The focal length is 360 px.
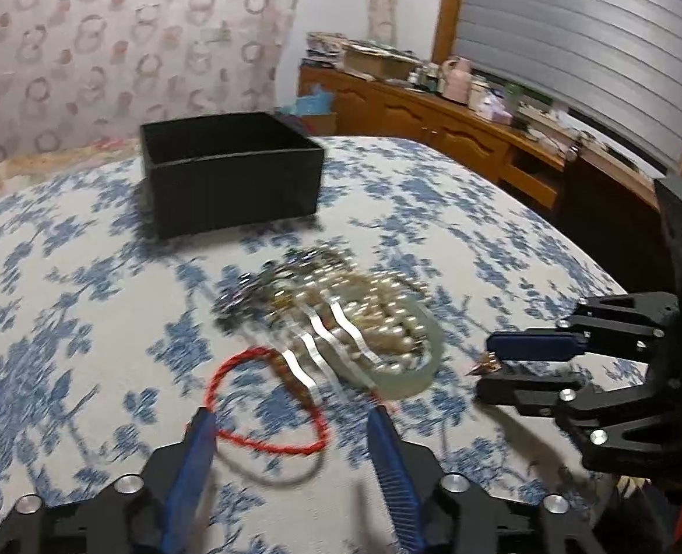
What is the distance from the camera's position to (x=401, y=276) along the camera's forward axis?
0.786 ft

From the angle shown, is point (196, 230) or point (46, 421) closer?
point (46, 421)

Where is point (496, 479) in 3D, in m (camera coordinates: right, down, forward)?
(0.076, 0.090, 0.137)

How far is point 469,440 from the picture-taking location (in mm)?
151

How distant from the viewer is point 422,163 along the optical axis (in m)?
0.46

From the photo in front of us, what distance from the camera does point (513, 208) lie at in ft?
1.36

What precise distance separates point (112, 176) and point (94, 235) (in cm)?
12.3

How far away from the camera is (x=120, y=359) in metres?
0.15

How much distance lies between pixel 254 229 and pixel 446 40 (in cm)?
211.0

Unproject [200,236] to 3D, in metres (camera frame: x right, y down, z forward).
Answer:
(-0.098, -0.030, 0.240)

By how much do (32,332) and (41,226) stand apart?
134 mm

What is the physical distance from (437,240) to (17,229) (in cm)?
36.7

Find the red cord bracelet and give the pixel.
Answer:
[270, 424]

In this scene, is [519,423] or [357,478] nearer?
[357,478]

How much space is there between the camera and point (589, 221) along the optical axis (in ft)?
2.28

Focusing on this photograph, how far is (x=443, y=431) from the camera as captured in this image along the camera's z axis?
0.15m

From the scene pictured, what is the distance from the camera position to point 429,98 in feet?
5.04

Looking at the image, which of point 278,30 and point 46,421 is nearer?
point 46,421
